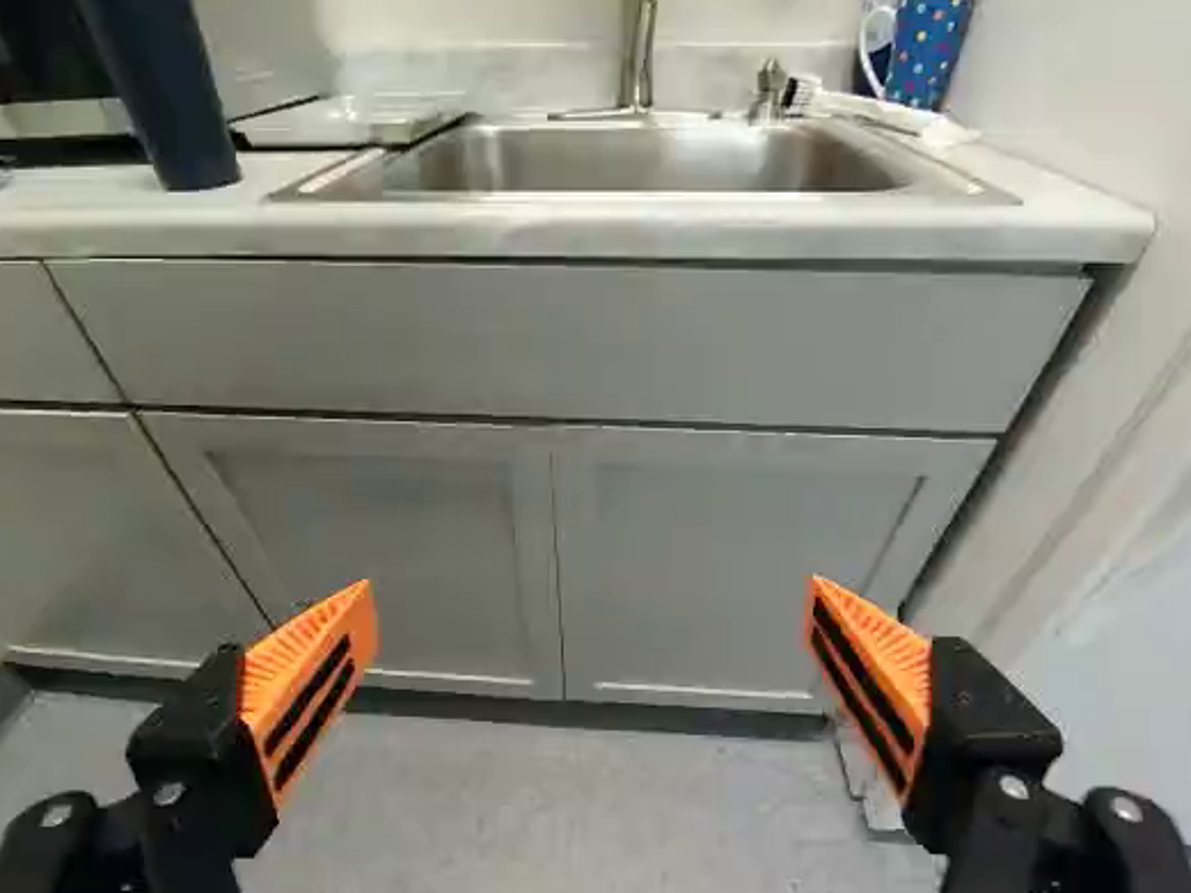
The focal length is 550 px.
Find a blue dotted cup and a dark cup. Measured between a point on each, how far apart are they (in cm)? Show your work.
Blue dotted cup: at (935, 17), depth ≈ 65.0 cm
Dark cup: at (136, 3), depth ≈ 41.1 cm
Difference across the image ≈ 80.2 cm
Depth difference = 65.0 - 41.1 = 23.9 cm
Distance = sqrt(difference across the image^2 + depth difference^2) = sqrt(80.2^2 + 23.9^2) = 83.7 cm
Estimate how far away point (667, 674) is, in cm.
85.5
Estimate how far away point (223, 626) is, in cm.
86.7
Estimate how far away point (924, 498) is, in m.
0.588
